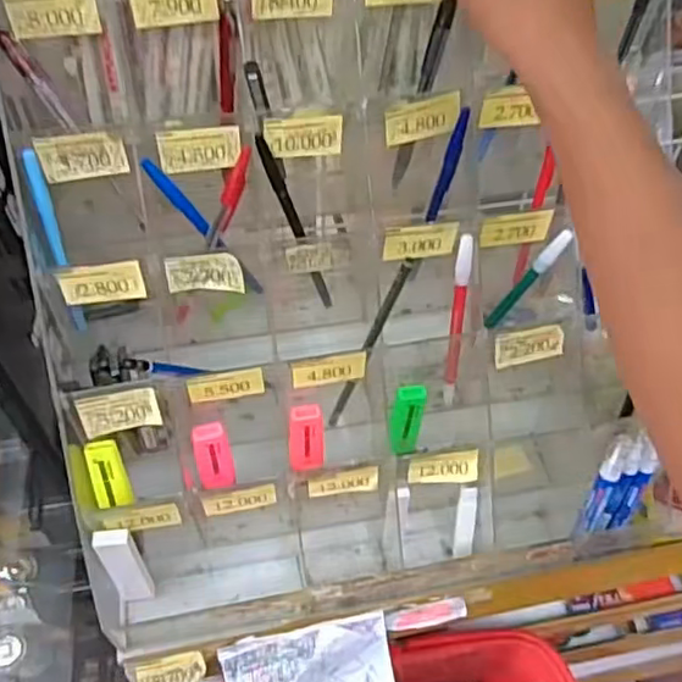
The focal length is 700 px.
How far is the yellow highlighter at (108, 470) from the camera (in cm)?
50.2
